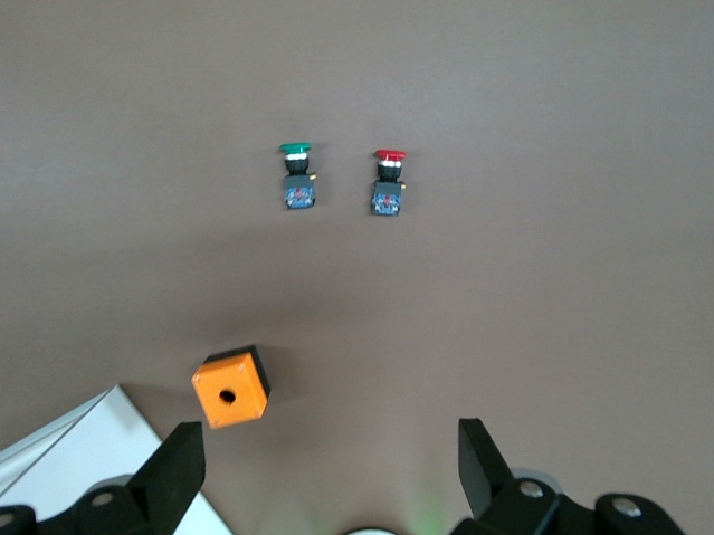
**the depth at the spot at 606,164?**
54.8 cm.

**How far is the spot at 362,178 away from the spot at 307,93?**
12.3 cm.

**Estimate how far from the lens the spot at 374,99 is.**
53.3 cm.

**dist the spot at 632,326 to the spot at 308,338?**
45.6 cm.

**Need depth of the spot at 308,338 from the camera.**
60.6 cm.

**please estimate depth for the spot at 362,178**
55.5 cm.

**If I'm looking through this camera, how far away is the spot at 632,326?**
60.0 cm.

